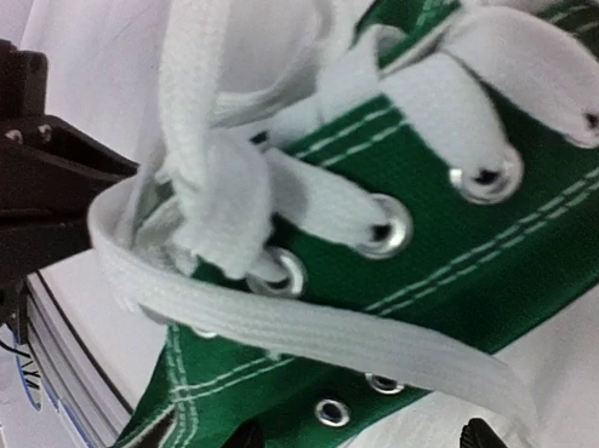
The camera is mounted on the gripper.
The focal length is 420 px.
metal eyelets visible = Yes.
